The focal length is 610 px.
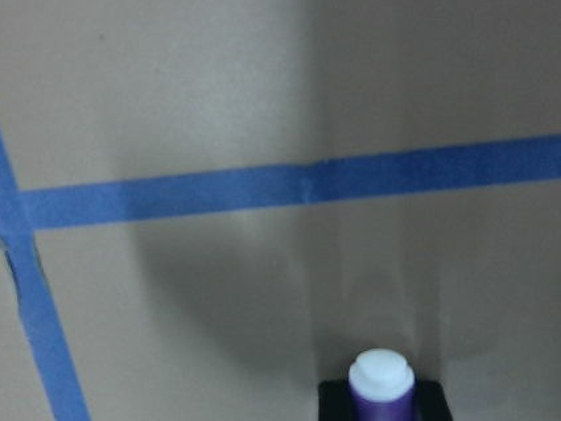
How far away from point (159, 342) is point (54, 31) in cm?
7.7

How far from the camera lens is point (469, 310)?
14.3 centimetres

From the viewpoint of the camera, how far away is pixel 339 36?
0.125 metres

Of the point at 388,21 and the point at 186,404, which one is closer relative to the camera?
the point at 388,21

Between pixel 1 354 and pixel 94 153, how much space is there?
2.48 inches

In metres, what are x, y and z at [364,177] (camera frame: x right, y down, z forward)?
(0.019, -0.007, 0.135)

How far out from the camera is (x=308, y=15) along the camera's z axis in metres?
0.124

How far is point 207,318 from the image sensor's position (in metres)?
0.153

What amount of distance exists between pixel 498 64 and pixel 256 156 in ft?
0.181

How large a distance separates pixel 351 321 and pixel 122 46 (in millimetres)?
81

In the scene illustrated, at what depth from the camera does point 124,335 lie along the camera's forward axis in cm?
15.8

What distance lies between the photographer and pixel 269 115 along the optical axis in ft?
0.436

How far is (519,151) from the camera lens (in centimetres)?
12.8

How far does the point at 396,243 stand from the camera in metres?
0.140

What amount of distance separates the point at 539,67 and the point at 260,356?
0.094 m

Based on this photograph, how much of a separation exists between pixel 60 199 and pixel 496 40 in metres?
0.103

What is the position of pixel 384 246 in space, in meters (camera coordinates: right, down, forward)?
(0.024, 0.008, 0.140)

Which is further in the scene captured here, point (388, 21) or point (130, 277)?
point (130, 277)

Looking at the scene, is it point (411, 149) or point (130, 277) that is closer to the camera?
point (411, 149)

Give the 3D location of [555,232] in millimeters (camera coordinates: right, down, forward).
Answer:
(62, 5, 133)

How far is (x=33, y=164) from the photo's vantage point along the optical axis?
0.474ft
